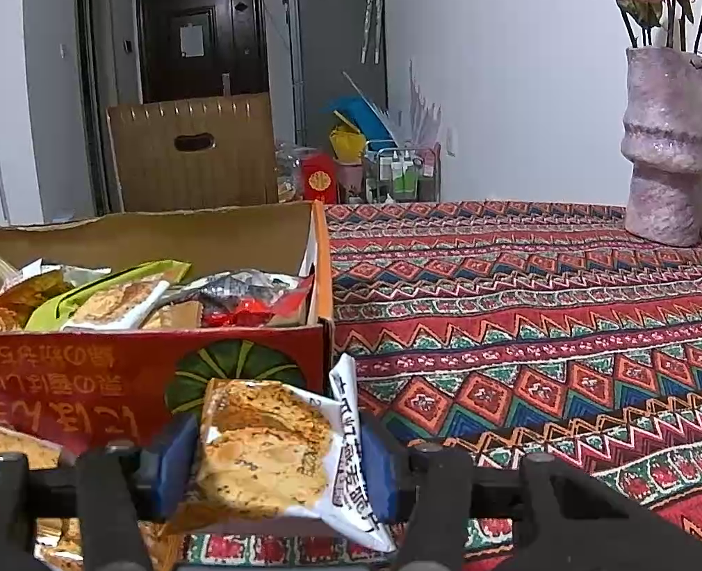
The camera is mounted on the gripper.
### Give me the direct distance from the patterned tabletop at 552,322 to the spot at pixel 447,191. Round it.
1.7 m

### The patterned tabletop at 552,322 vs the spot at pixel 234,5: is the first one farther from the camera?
no

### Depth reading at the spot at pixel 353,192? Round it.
2.1 m

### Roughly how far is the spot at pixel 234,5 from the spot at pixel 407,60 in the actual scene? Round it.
2.7 m

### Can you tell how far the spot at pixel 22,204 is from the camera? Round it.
2.4 m

